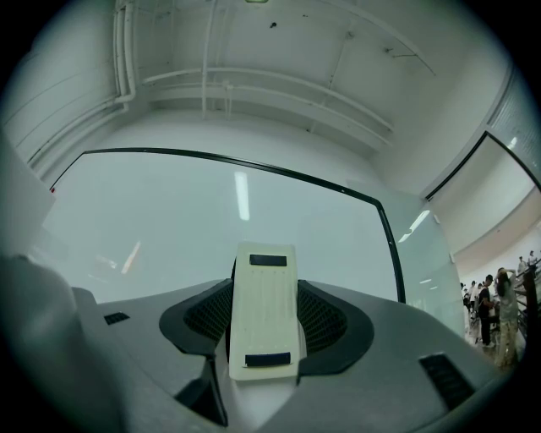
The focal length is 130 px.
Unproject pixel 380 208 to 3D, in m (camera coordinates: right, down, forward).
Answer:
(0.239, -0.019, 0.221)

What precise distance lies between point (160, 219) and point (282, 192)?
18.5 centimetres

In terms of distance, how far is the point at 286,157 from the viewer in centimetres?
99.0

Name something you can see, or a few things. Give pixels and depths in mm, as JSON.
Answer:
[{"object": "eraser", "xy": [264, 304], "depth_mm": 86}]

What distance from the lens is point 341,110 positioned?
123.6 centimetres

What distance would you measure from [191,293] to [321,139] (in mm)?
2000

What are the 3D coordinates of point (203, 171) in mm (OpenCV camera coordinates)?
(-116, -82, 204)

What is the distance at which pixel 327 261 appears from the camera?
5.75 inches

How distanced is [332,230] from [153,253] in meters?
0.237

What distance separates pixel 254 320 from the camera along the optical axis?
77mm

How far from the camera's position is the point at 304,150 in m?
1.163

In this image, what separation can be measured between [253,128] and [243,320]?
5.092 ft

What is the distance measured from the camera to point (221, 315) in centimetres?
7.1

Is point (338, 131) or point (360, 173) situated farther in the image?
point (338, 131)

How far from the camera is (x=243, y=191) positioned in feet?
0.623

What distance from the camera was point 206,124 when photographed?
3.673ft

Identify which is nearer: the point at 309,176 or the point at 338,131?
the point at 309,176

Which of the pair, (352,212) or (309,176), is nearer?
(352,212)
